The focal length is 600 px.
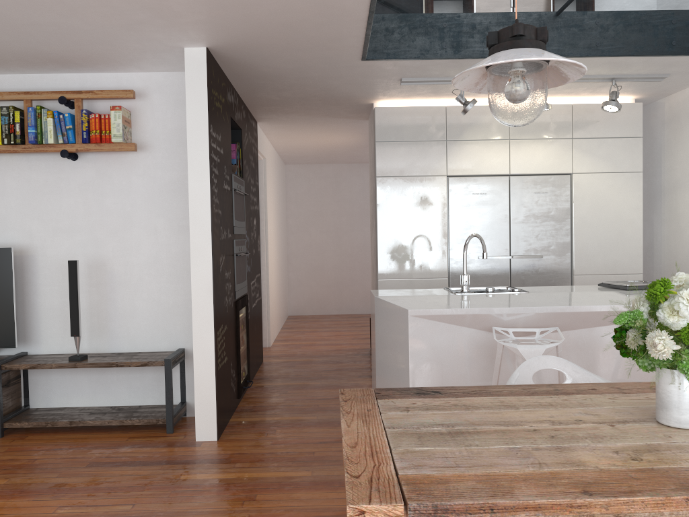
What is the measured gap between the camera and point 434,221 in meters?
5.34

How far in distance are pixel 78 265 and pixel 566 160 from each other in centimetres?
411

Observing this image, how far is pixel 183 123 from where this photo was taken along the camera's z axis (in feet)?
14.1

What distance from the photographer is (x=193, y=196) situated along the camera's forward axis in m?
3.79

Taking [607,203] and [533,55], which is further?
[607,203]

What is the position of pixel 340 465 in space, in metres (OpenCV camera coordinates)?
(-0.02, 1.18, 3.39)

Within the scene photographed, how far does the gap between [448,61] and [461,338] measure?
1960mm

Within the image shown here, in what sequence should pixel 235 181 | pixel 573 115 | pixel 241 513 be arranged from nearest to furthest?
pixel 241 513 → pixel 235 181 → pixel 573 115

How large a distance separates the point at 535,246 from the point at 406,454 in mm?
4183

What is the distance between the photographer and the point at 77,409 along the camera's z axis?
430 centimetres

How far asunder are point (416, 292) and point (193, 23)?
2195 millimetres

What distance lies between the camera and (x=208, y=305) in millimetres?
3817

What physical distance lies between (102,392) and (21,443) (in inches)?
24.8

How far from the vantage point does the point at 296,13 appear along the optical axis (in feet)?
10.6

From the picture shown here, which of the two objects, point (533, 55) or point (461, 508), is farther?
point (533, 55)

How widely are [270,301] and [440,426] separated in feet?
18.1

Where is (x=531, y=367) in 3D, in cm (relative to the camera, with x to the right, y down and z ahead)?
(88, 51, 280)

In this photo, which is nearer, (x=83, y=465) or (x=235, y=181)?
(x=83, y=465)

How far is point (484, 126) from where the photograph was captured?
5.31 meters

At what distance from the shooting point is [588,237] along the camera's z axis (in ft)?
17.6

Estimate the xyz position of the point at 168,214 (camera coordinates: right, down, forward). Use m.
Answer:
(-1.28, -0.32, 4.33)

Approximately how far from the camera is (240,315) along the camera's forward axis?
189 inches

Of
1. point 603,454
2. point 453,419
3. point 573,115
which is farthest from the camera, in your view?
point 573,115
